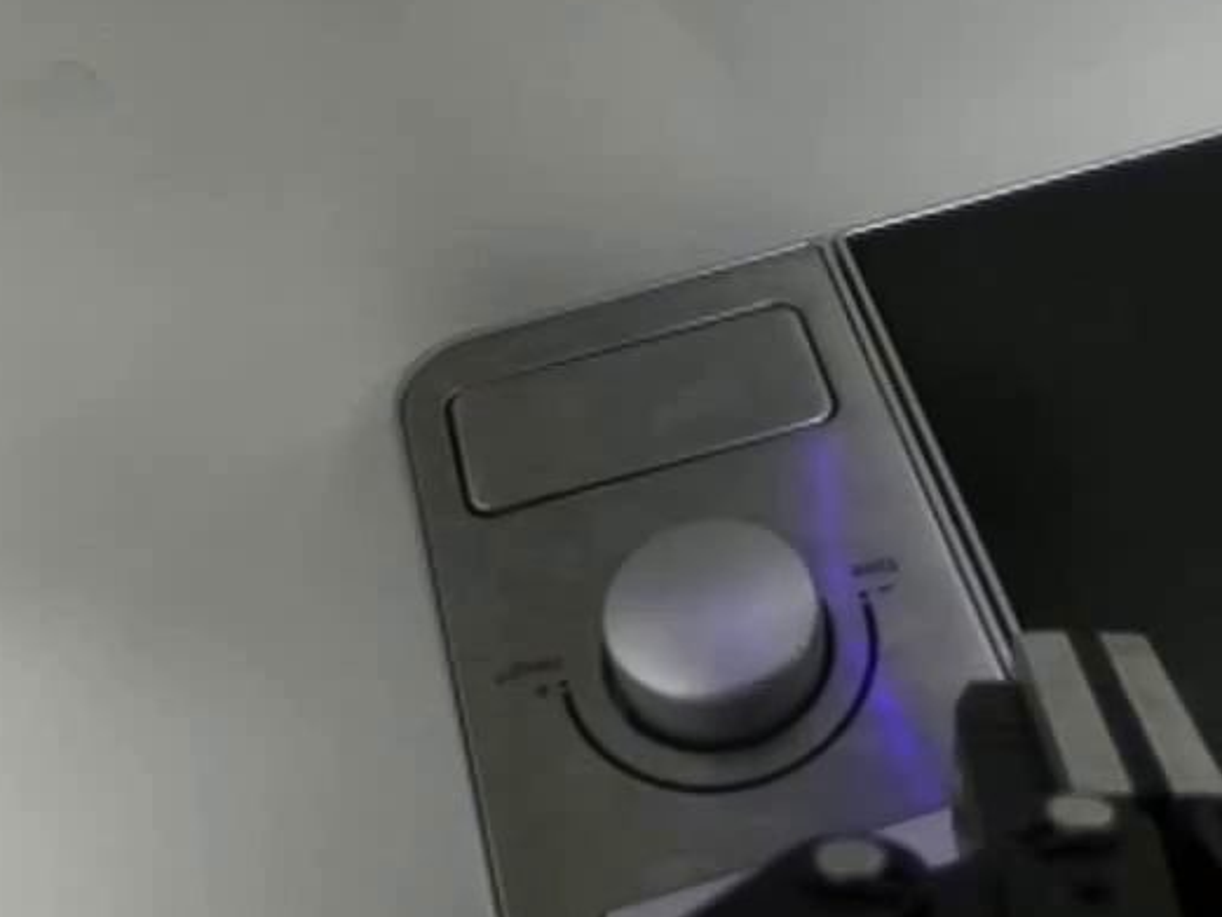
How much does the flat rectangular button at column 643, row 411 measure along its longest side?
close to 5.9 cm

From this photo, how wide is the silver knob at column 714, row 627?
Roughly 3.0 cm.

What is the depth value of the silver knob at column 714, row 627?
21.6 cm.

